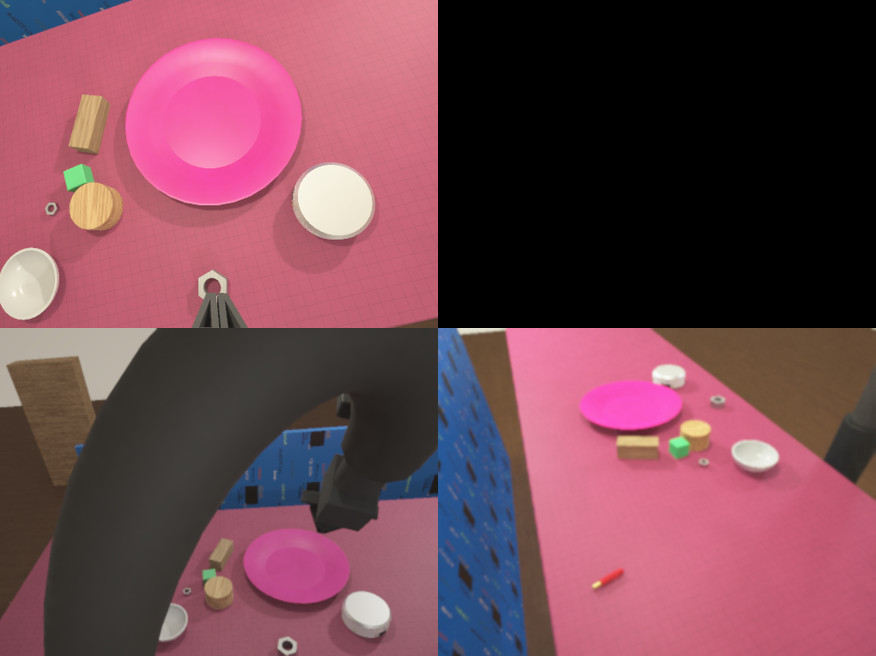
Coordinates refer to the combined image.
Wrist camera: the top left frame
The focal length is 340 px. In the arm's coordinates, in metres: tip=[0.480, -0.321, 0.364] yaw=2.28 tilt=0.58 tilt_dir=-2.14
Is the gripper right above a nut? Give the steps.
Nut: pixel (212, 275)
Where the gripper would land: (244, 264)
Offset right in the picture ≈ -0.036 m
Offset up in the picture ≈ -0.011 m
Picture right, in the arm's axes = (cos(yaw), sin(yaw)) = (cos(2.28), sin(2.28)) = (-0.651, 0.759)
Picture up, in the arm's axes = (-sin(yaw), cos(yaw)) = (-0.759, -0.651)
Move = offset right × picture right + offset up × picture up = -0.036 × (-0.651, 0.759) + (-0.011) × (-0.759, -0.651) = (0.032, -0.020) m
New position = tip + move = (0.480, -0.321) + (0.032, -0.020) = (0.512, -0.341) m
Distance to move = √(0.032² + (-0.020)²) = 0.038 m
Lined up (within 0.02 m)? 0.038 ≥ 0.02, so no
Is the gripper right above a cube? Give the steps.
Cube: pixel (77, 177)
Where the gripper would land: (244, 264)
Offset right in the picture ≈ -0.215 m
Offset up in the picture ≈ 0.104 m
Picture right, in the arm's axes = (cos(yaw), sin(yaw)) = (cos(2.28), sin(2.28)) = (-0.651, 0.759)
Picture up, in the arm's axes = (-sin(yaw), cos(yaw)) = (-0.759, -0.651)
Move = offset right × picture right + offset up × picture up = -0.215 × (-0.651, 0.759) + 0.104 × (-0.759, -0.651) = (0.061, -0.231) m
New position = tip + move = (0.480, -0.321) + (0.061, -0.231) = (0.541, -0.552) m
Distance to move = √(0.061² + (-0.231)²) = 0.239 m
Lined up (within 0.02 m)? 0.239 ≥ 0.02, so no
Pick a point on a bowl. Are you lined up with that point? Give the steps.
Bowl: pixel (27, 283)
Where the gripper would land: (244, 264)
Offset right in the picture ≈ -0.282 m
Offset up in the picture ≈ -0.032 m
Picture right, in the arm's axes = (cos(yaw), sin(yaw)) = (cos(2.28), sin(2.28)) = (-0.651, 0.759)
Picture up, in the arm's axes = (-sin(yaw), cos(yaw)) = (-0.759, -0.651)
Move = offset right × picture right + offset up × picture up = -0.282 × (-0.651, 0.759) + (-0.032) × (-0.759, -0.651) = (0.208, -0.193) m
New position = tip + move = (0.480, -0.321) + (0.208, -0.193) = (0.688, -0.514) m
Distance to move = √(0.208² + (-0.193)²) = 0.284 m
Lined up (within 0.02 m)? 0.284 ≥ 0.02, so no
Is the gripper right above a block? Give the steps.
Block: pixel (89, 124)
Where the gripper would land: (244, 264)
Offset right in the picture ≈ -0.205 m
Offset up in the picture ≈ 0.177 m
Picture right, in the arm's axes = (cos(yaw), sin(yaw)) = (cos(2.28), sin(2.28)) = (-0.651, 0.759)
Picture up, in the arm's axes = (-sin(yaw), cos(yaw)) = (-0.759, -0.651)
Move = offset right × picture right + offset up × picture up = -0.205 × (-0.651, 0.759) + 0.177 × (-0.759, -0.651) = (-0.001, -0.271) m
New position = tip + move = (0.480, -0.321) + (-0.001, -0.271) = (0.479, -0.592) m
Distance to move = √((-0.001)² + (-0.271)²) = 0.271 m
Lined up (within 0.02 m)? 0.271 ≥ 0.02, so no
